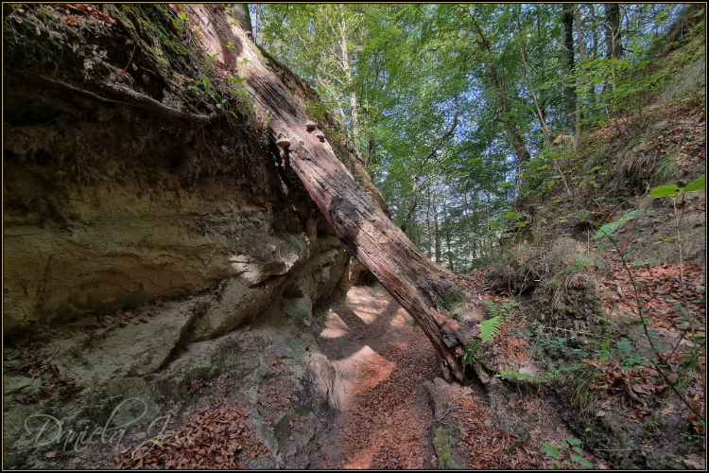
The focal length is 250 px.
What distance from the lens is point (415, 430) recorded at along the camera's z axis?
393 cm

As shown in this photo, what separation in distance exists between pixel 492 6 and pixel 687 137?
19.8 feet

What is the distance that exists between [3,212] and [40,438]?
2288 millimetres

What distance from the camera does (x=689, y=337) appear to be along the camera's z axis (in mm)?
2568

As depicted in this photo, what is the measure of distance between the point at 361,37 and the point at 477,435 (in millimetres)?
16785

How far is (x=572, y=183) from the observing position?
233 inches

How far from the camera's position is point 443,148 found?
11.3 meters

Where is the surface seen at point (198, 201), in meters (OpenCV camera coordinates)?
(-2.64, -0.59, 4.17)

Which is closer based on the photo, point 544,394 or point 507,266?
point 544,394

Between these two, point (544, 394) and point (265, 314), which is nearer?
point (544, 394)

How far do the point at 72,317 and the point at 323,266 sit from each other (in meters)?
5.65

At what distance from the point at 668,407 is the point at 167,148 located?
22.1ft

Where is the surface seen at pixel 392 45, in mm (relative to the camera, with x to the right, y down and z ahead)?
(1660, -8258, 10656)

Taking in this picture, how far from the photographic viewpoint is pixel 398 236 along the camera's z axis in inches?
194

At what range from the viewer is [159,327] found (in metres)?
3.57

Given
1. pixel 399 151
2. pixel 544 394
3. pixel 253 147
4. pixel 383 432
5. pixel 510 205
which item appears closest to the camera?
pixel 544 394

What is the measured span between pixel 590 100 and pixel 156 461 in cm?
1133

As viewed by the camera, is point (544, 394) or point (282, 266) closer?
point (544, 394)

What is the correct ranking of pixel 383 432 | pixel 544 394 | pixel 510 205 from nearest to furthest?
pixel 544 394
pixel 383 432
pixel 510 205

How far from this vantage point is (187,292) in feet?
13.6

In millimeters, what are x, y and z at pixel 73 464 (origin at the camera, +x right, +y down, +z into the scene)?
(-2809, 2271, 2455)

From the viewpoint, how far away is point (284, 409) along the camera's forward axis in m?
3.99

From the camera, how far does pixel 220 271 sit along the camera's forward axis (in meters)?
4.39
